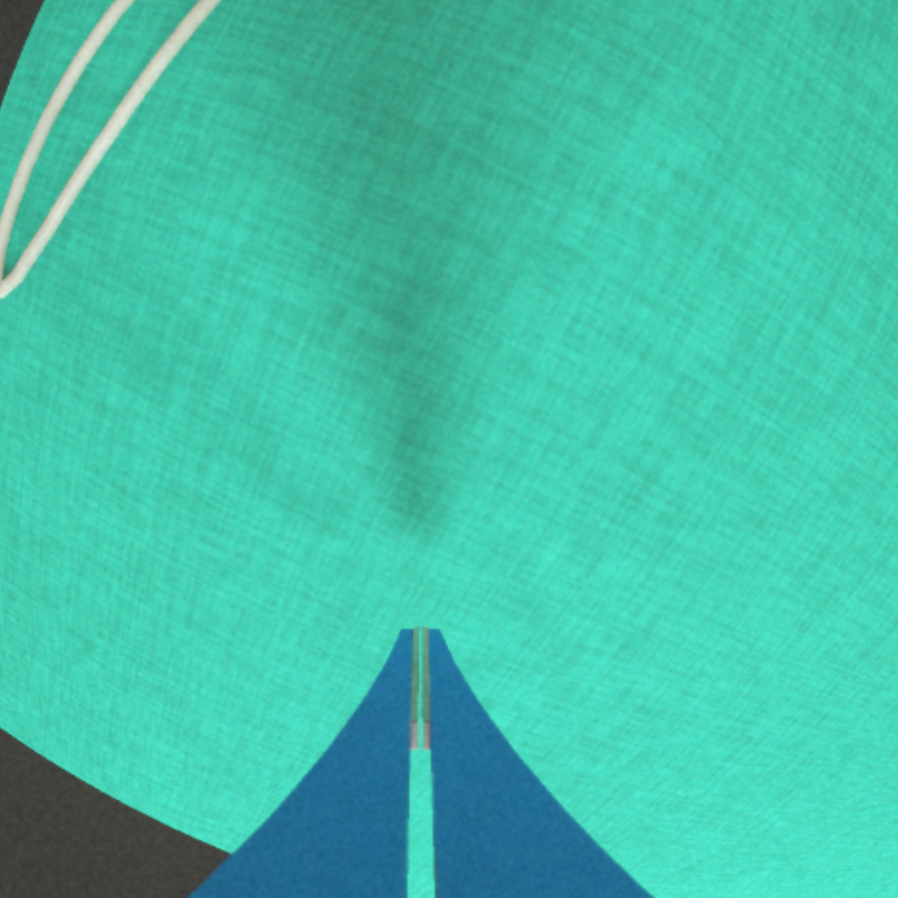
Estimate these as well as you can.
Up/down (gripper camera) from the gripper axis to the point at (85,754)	down
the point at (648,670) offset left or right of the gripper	right 6.6 cm
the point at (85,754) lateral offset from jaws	left 14.6 cm
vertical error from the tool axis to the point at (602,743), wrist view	down 5.6 cm
